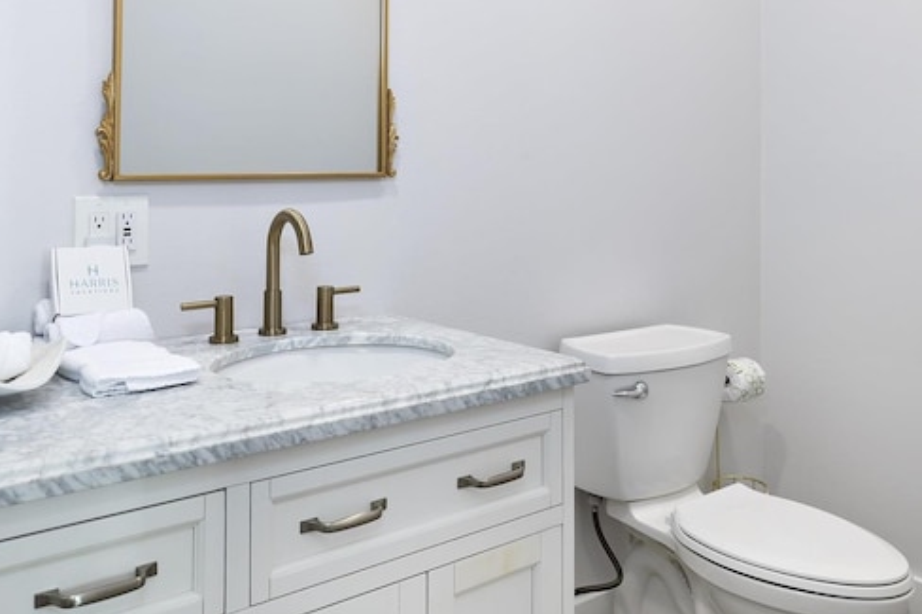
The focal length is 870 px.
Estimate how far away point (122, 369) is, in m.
1.185
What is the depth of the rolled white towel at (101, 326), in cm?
133.3
